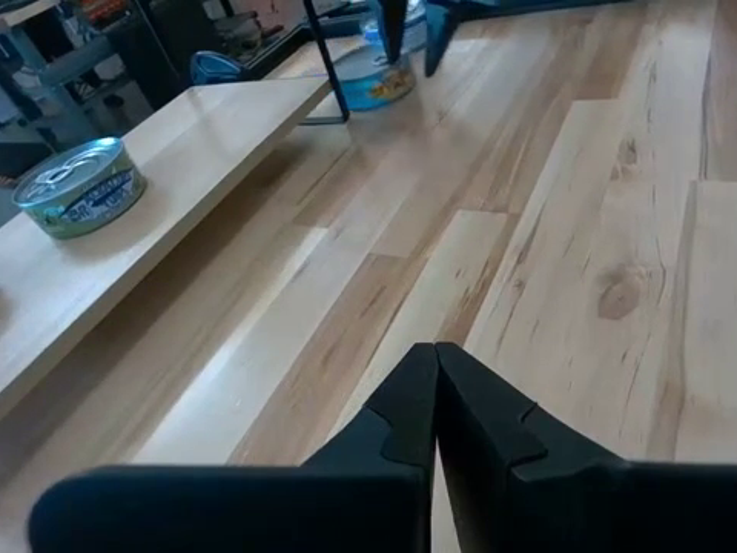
1. Point (392, 415) is how far from the camera?
0.071 m.
2. How far does point (363, 126) sit from point (677, 449)?
0.369 m.
3. I'd like the distance from the camera to point (444, 34).
0.416 m.
4. Does point (525, 355) appear deeper in the image than point (539, 512)? Return a boolean.
True
5. What is the distance between the camera and point (117, 49)?
3.269 m.
6. Estimate how far from the lens point (363, 126) is.
0.464 m.
